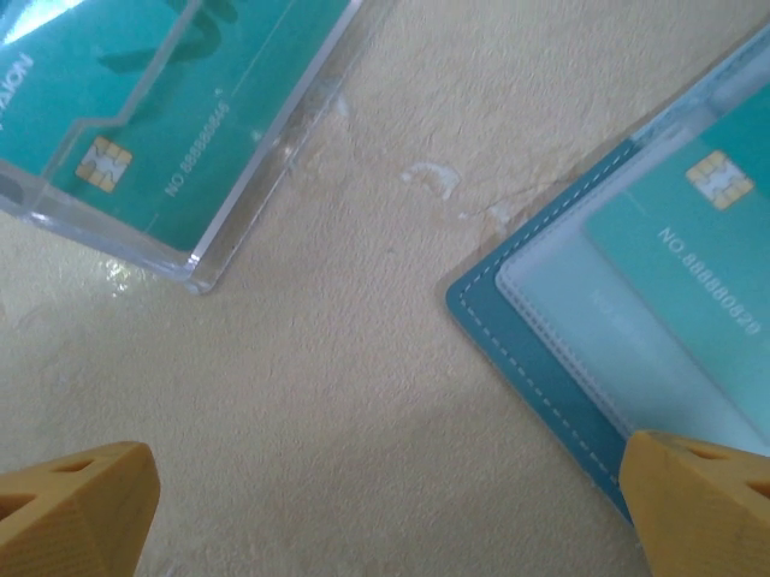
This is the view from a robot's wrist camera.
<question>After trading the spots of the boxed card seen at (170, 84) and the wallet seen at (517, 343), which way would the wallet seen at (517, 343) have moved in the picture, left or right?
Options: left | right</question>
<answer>left</answer>
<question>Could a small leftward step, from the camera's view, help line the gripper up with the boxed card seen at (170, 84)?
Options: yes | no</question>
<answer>yes</answer>
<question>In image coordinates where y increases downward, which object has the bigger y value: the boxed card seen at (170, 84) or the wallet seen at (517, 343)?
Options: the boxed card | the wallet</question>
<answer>the wallet</answer>
